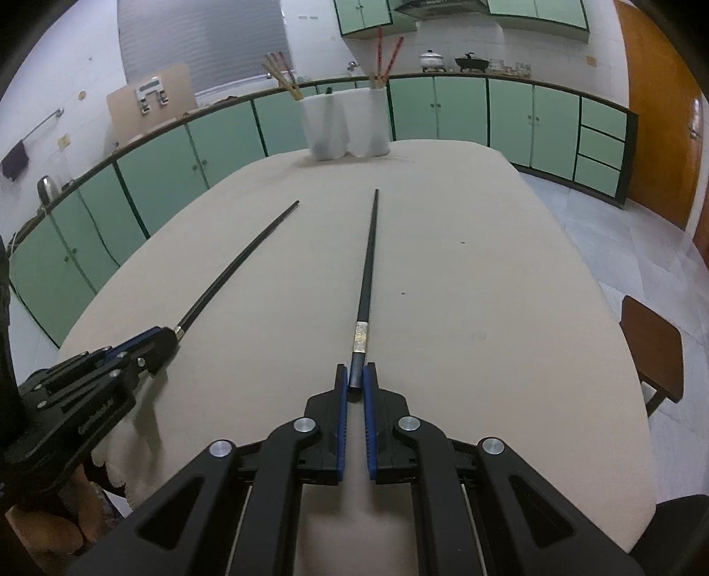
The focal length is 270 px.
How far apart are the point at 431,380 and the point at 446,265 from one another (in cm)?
9.0

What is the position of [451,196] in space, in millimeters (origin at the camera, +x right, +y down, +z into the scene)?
(103, -112, 262)

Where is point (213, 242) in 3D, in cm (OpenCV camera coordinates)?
(-15.8, -6.7, 27.3)

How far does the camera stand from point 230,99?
3.935 feet

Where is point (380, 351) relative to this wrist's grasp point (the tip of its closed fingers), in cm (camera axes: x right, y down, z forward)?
(1.3, -1.1, 1.1)

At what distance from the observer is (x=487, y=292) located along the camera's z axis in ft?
0.514

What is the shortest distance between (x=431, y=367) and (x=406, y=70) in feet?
10.500

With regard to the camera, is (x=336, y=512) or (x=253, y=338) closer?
(x=336, y=512)

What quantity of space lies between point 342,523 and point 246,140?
1.780 meters

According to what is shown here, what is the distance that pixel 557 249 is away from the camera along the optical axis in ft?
0.579

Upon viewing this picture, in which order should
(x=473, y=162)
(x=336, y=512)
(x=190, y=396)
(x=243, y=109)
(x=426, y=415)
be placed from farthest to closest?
(x=243, y=109) → (x=473, y=162) → (x=190, y=396) → (x=426, y=415) → (x=336, y=512)

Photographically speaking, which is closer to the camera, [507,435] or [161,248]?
[507,435]

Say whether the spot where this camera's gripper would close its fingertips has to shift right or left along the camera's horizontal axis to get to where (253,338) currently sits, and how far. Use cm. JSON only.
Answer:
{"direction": "left", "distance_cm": 6.3}

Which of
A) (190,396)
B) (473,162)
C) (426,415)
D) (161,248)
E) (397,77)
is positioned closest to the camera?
(426,415)

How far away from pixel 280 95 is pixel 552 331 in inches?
74.59

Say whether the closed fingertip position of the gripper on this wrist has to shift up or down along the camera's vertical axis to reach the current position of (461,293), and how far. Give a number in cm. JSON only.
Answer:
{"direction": "up", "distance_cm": 4.1}

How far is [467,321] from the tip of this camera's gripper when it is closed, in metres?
0.069

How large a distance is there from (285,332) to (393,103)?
266.2 centimetres

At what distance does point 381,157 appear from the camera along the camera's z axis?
402mm

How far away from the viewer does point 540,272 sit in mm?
161

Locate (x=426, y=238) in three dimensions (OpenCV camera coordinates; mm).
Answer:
(58, -51, 209)

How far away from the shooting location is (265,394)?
0.130m

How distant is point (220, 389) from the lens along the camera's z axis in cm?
13.5

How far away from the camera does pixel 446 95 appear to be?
1665 millimetres

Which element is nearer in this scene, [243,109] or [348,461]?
[348,461]

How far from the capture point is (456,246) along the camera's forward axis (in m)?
0.195

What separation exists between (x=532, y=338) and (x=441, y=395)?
2.49 inches
